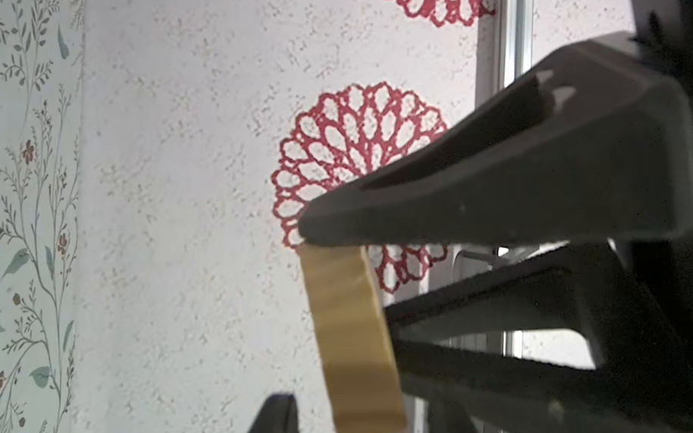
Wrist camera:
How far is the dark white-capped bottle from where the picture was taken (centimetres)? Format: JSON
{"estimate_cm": null}
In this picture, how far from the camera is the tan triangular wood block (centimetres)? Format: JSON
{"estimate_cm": 10.9}
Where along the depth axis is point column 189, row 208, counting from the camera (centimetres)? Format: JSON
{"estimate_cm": 52.1}
